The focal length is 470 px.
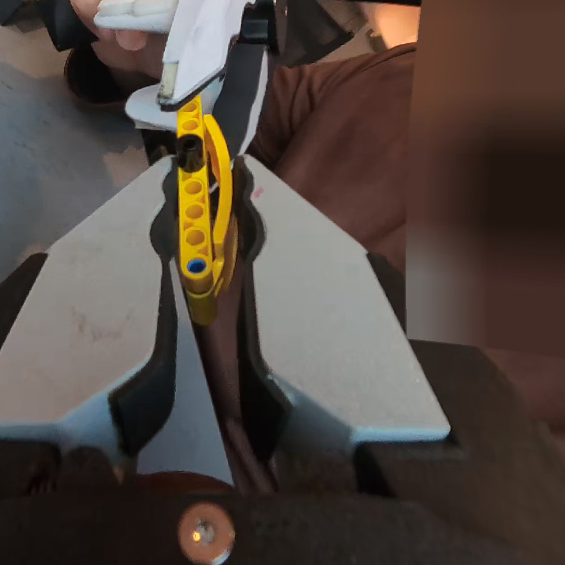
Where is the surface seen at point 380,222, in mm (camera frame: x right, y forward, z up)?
(70, 364, 50)

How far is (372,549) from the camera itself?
56 millimetres

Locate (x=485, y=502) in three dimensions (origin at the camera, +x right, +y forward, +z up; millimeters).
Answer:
(23, 66, -25)

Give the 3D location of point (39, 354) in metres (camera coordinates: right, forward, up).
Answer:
(-0.038, 0.071, -0.011)

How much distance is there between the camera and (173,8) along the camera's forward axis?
0.15 meters

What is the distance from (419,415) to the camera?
0.240ft

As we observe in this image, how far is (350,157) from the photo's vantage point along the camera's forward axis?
393mm

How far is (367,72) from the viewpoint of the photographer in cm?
42.5

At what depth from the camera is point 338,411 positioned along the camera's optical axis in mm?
72

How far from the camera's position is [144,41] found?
217 mm

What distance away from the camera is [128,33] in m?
0.20

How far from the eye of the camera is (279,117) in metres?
0.45
